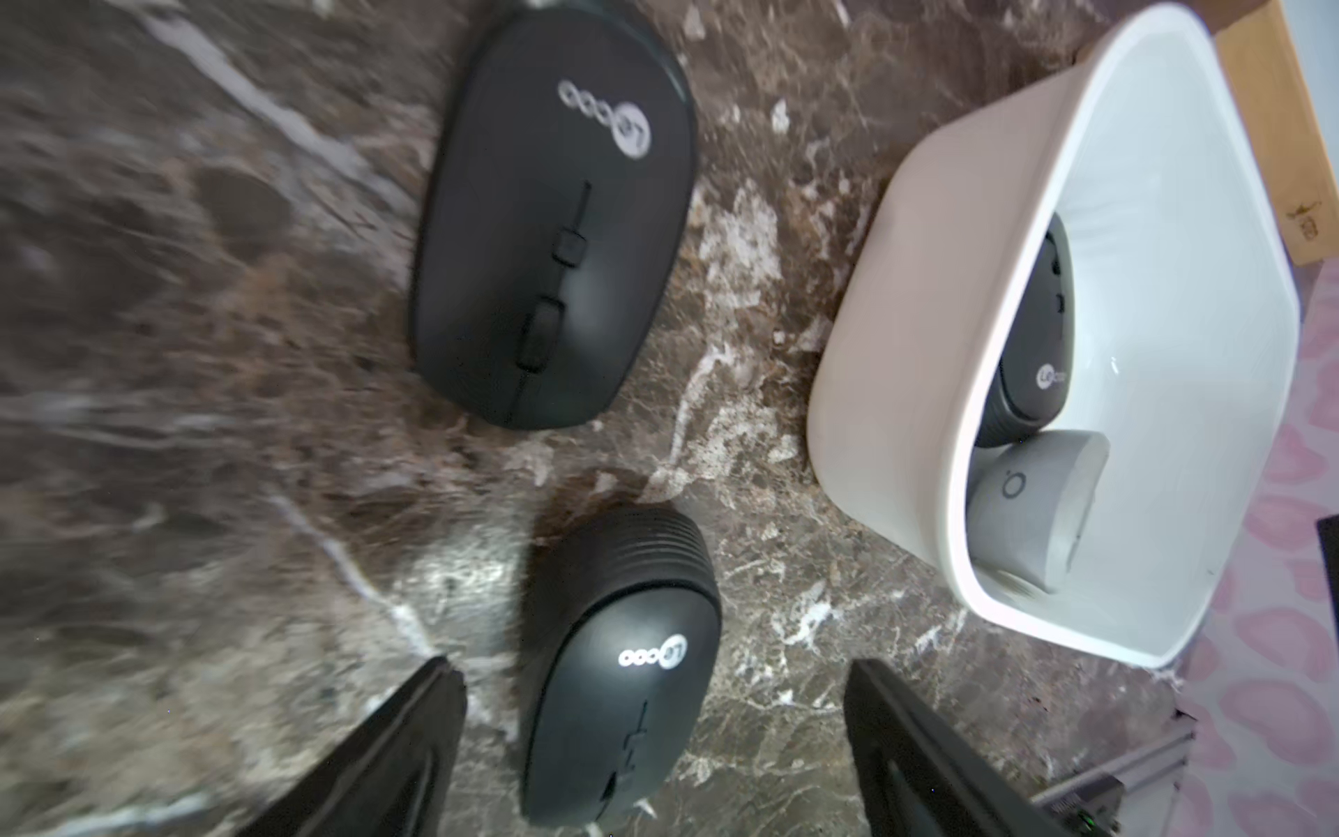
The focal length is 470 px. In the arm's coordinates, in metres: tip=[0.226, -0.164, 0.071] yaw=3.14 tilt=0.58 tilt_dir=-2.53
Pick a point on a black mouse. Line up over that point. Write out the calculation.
Black mouse: at (560, 193)
Spot straight below the gripper: (603, 613)
Offset right in the image ~ -0.009 m
Offset up in the image ~ 0.093 m
Image right, in the arm's axes = (cos(yaw), sin(yaw)) = (cos(3.14), sin(3.14)) = (-1.000, 0.002)
Image up, in the arm's axes = (-sin(yaw), cos(yaw)) = (-0.002, -1.000)
Move = offset right * image right + offset up * image up = -0.009 * (-1.000, 0.002) + 0.093 * (-0.002, -1.000) = (0.009, -0.093) m
Target = tip + move = (0.226, -0.164) + (0.009, -0.093) = (0.235, -0.257) m
Distance to move = sqrt(0.009**2 + (-0.093)**2) = 0.093 m
Lined up already (within 0.02 m)? 0.093 >= 0.02, so no
